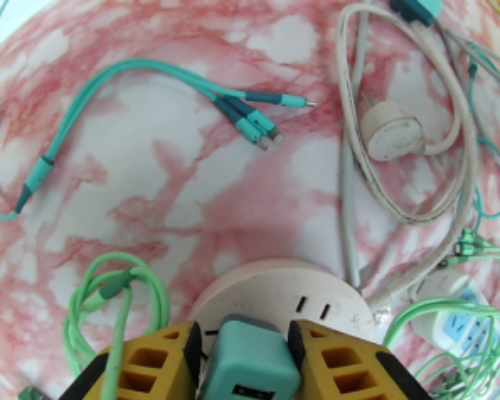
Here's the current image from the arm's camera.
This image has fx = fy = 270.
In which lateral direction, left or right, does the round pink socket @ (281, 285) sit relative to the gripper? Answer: Right
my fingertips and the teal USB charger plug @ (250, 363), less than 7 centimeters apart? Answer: Yes
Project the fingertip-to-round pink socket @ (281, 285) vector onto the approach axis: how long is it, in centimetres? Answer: Approx. 1.6 centimeters
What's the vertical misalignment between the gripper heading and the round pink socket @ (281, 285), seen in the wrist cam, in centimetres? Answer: 0.3 centimeters up
